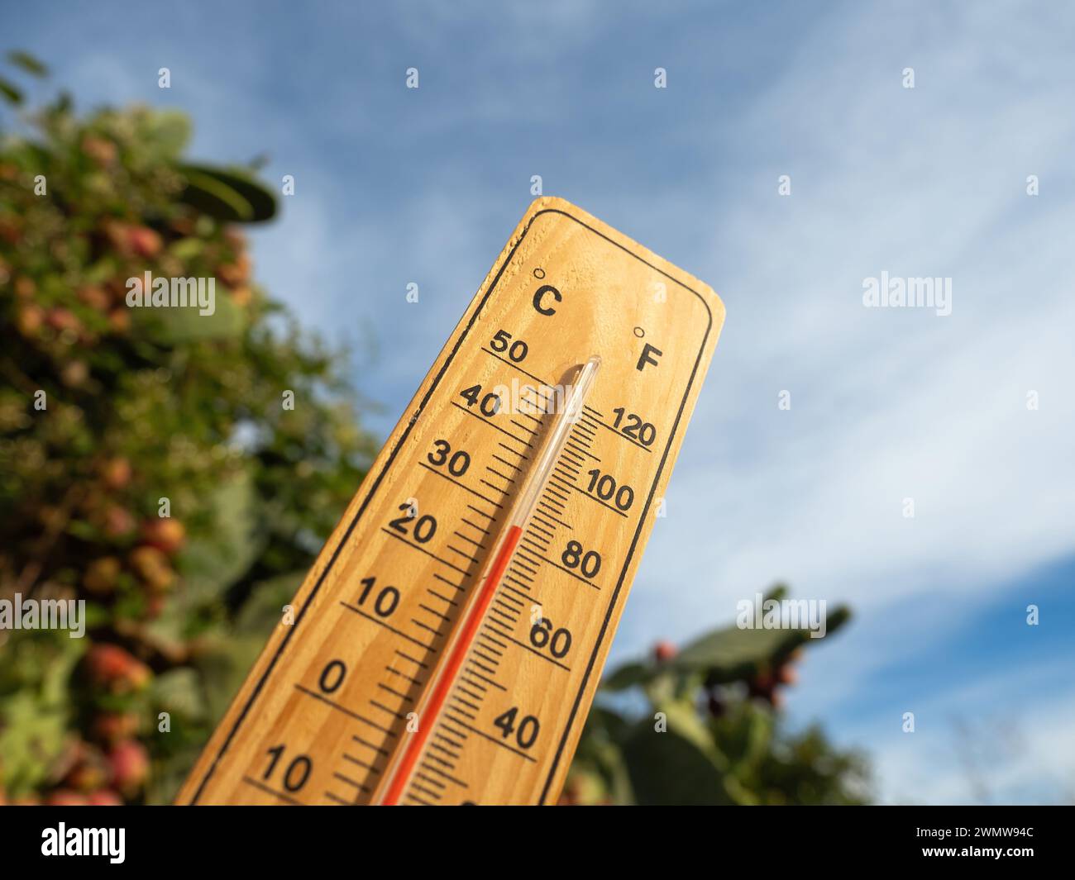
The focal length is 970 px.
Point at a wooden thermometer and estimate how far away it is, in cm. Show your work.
Location: (483, 543)
Endpoints: (332, 801), (655, 254)
Size in pixels = sqrt((655 - 332)^2 + (801 - 254)^2) = 635 px
Real size: about 13.0 cm
Distance = focal length * real size / size in pixels = 970 * 13.0 / 635 = 19.9 cm
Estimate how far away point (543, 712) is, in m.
0.193
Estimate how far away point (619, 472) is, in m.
0.211
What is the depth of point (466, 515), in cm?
20.0
